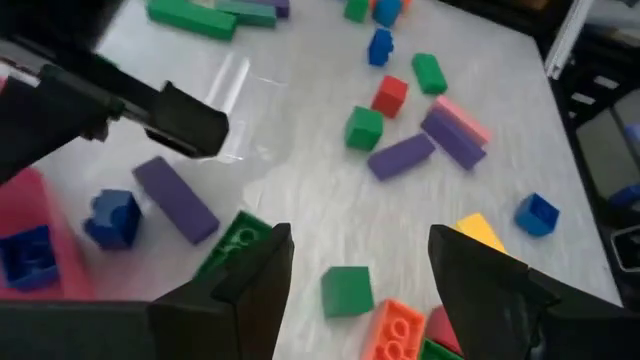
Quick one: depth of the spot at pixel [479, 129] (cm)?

36.4 cm

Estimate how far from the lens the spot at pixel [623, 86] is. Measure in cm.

60.3 cm

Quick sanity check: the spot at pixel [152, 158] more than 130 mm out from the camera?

Yes

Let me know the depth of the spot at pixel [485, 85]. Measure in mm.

457 mm

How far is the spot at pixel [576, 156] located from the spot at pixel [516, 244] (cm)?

20.1 cm

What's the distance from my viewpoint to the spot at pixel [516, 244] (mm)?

325 mm

